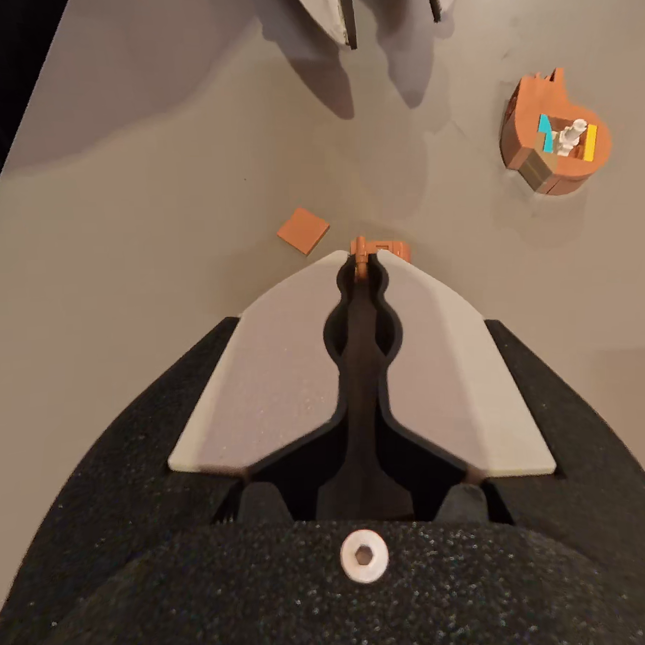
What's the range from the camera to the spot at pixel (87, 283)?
about 17.4 centimeters
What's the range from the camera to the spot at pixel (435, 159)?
about 16.1 centimeters
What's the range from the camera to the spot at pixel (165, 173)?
about 17.8 centimeters
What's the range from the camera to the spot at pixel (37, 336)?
about 17.3 centimeters
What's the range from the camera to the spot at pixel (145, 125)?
about 18.4 centimeters
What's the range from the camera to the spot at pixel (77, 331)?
about 17.1 centimeters
